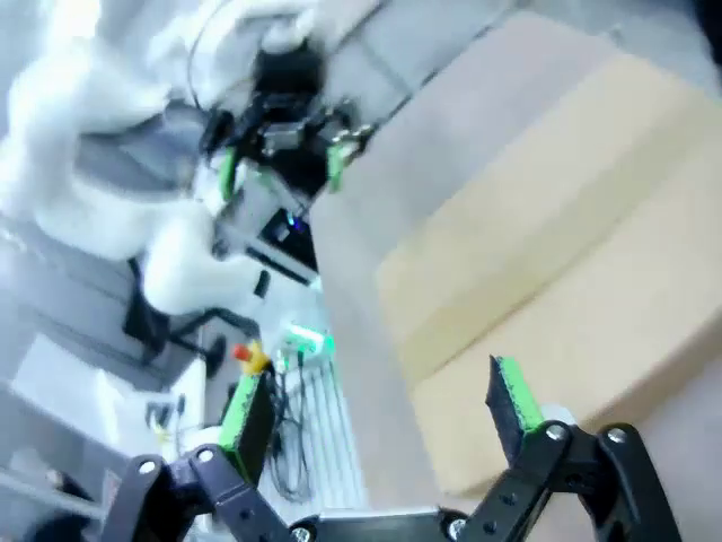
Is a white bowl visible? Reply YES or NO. NO.
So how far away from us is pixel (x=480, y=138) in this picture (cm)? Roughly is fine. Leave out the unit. 56
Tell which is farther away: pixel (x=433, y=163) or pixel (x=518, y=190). pixel (x=433, y=163)
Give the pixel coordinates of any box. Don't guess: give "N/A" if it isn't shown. (x=543, y=282)
